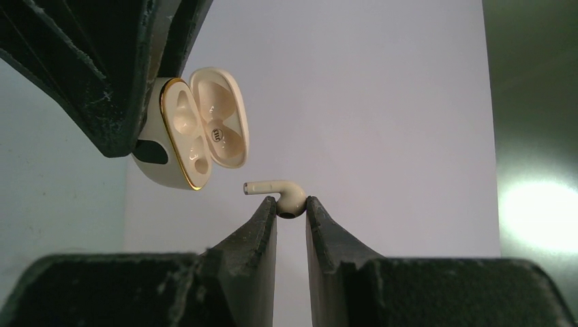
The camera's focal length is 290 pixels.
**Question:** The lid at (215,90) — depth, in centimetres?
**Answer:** 12.8 centimetres.

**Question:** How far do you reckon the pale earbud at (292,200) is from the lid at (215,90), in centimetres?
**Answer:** 6.0 centimetres.

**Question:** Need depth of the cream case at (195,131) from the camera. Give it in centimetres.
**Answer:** 13.0 centimetres.

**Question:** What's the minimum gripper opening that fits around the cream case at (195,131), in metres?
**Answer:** 0.047 metres.

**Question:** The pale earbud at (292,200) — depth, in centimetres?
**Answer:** 13.6 centimetres.

